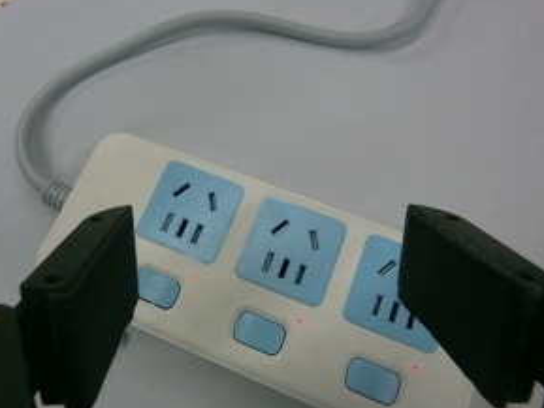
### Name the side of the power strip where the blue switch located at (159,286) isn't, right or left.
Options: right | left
right

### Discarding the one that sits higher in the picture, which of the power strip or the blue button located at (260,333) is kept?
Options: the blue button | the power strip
the blue button

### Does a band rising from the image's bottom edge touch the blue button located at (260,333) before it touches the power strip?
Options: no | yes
yes

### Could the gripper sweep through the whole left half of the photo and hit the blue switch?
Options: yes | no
yes

